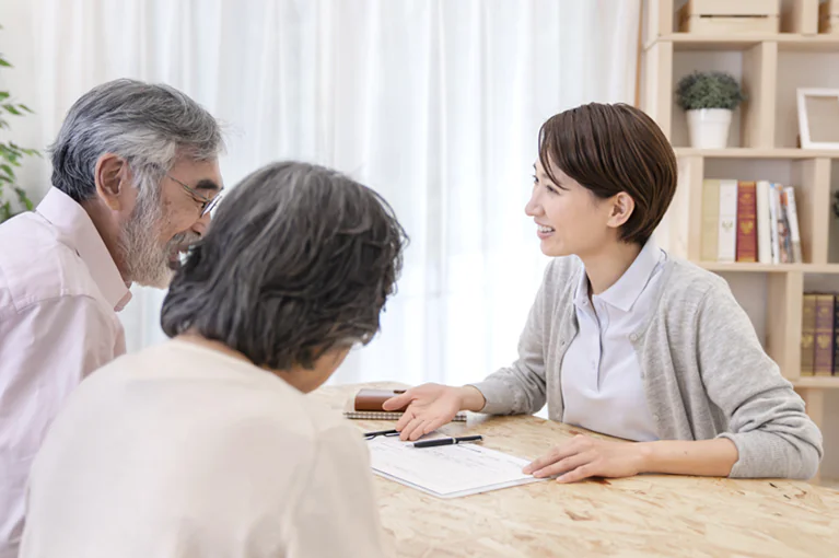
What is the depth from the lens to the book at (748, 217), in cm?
322.7
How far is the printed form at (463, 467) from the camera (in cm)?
142.0
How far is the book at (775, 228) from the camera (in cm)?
322.5
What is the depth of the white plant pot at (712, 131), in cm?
324.2
